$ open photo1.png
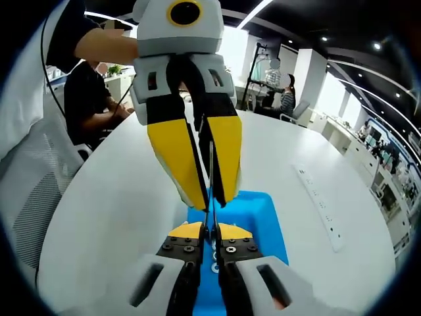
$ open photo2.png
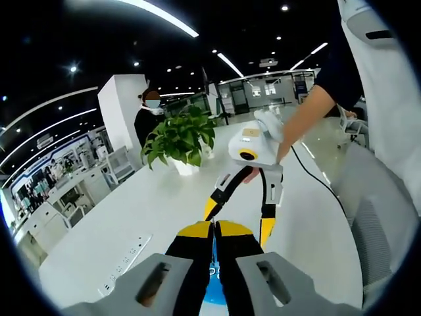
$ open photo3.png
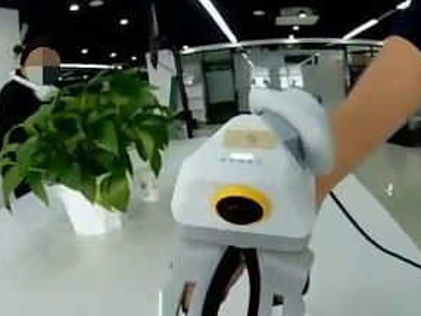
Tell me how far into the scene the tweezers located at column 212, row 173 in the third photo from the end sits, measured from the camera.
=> 7.0 cm
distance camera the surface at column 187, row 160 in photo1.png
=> 6.3 cm
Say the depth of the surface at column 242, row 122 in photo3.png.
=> 15.8 cm
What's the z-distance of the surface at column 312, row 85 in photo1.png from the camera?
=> 274.4 cm
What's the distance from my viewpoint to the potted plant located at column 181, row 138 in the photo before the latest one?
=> 55.1 cm
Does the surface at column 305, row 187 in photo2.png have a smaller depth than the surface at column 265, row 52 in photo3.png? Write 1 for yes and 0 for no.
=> 1
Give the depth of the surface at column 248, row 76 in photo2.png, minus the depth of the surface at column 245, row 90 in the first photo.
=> 322.1 cm
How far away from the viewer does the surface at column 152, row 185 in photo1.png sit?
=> 23.8 cm
